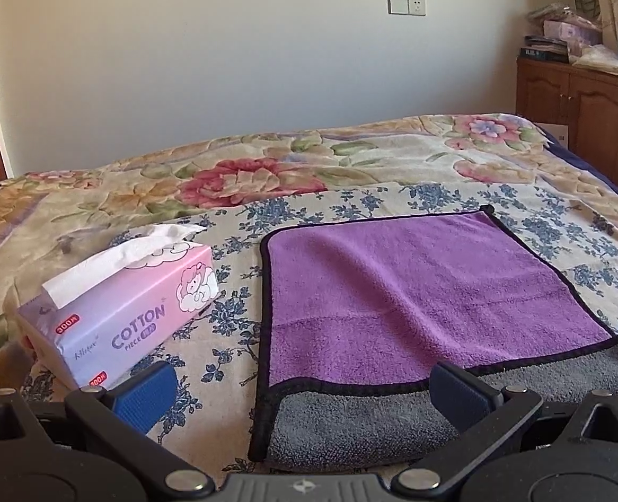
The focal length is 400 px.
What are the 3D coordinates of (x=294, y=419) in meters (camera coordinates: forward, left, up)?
(0.208, 0.008, -0.094)

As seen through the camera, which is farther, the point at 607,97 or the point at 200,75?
the point at 200,75

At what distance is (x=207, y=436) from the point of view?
223 millimetres

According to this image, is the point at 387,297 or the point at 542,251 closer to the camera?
the point at 387,297

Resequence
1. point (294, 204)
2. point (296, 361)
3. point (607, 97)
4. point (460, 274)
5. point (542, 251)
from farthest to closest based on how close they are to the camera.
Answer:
point (607, 97), point (294, 204), point (542, 251), point (460, 274), point (296, 361)

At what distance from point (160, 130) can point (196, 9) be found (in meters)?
0.57

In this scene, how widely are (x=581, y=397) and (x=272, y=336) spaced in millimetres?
230

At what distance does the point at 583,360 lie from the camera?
0.23m

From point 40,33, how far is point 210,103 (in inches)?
36.57

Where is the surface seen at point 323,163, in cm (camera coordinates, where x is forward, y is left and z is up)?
(81.4, -3.1, 18.4)

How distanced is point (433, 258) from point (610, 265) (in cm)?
21.8

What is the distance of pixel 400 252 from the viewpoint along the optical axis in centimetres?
41.1

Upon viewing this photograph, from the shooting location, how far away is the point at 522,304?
0.31m

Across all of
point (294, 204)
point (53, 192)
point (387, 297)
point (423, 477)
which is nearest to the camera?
point (423, 477)

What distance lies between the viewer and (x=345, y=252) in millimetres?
397

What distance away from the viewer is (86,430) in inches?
2.88

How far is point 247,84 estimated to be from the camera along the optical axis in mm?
1598

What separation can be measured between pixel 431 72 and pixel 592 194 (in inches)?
50.47

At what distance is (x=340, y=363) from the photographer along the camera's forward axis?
0.27 m

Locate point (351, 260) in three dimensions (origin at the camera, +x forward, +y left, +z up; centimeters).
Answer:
(38.3, -4.1, -0.9)

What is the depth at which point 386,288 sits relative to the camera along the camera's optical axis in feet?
1.09

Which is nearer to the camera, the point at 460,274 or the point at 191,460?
the point at 191,460

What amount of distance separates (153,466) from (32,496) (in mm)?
25
